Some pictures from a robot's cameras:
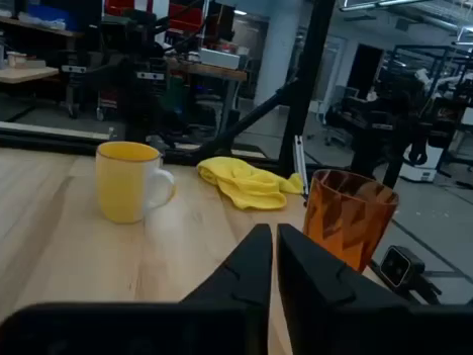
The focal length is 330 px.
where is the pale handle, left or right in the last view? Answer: left
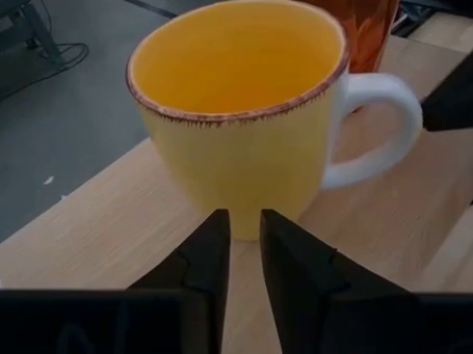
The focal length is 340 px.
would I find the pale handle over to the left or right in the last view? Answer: right
